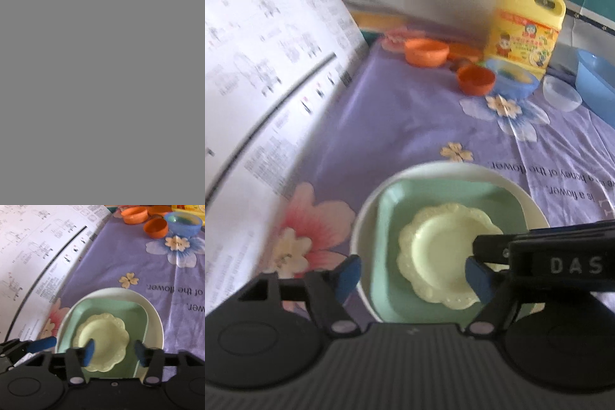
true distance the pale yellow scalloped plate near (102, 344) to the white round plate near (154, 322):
8.9 cm.
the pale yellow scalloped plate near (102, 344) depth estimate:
20.2 cm.
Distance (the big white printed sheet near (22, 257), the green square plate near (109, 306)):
31.8 cm.
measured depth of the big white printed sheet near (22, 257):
32.4 cm.
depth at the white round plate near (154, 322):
17.1 cm.
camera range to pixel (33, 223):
33.9 cm.
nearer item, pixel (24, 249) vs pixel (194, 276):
Pixel (194, 276).
